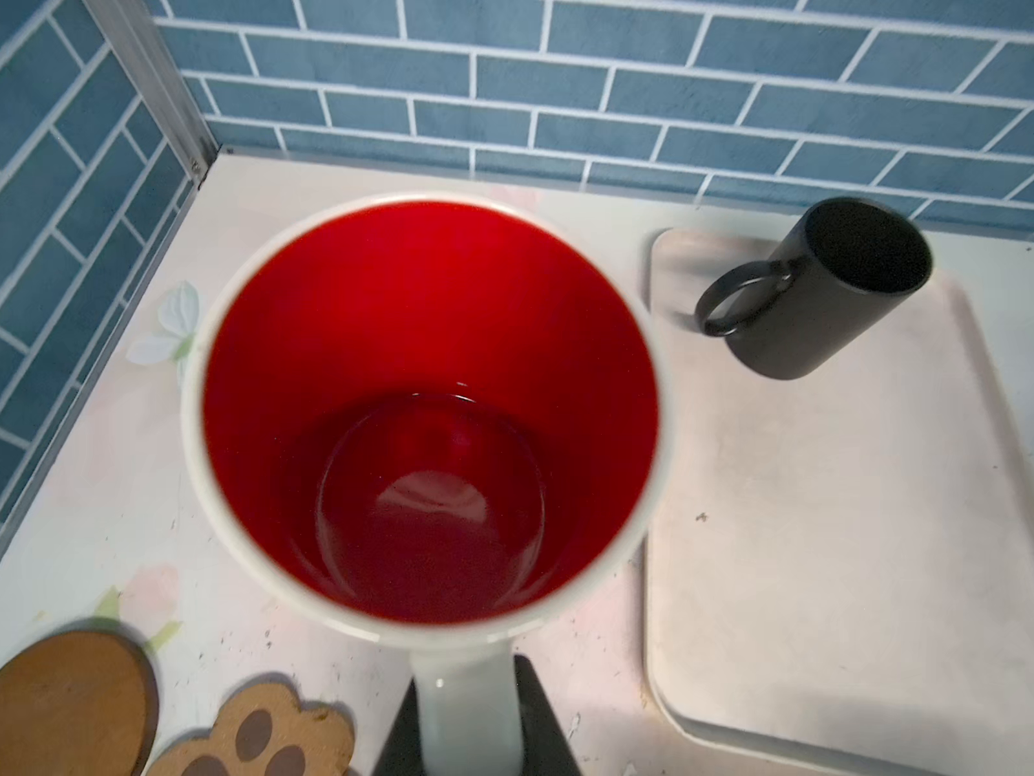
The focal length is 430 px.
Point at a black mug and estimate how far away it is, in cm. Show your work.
Pixel: (833, 279)
Edges: (780, 243), (853, 337)
Size in the image = √((853 − 780)² + (337 − 243)²) = 119 px
Actual size ≈ 7.8 cm
Distance from the camera = focal length × actual size / size in the image = 430 × 7.8 / 119 = 28.2 cm
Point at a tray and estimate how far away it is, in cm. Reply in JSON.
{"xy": [864, 628], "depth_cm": 28.1}
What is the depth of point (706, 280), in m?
0.394
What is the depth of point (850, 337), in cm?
30.4
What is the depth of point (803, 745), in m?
0.258
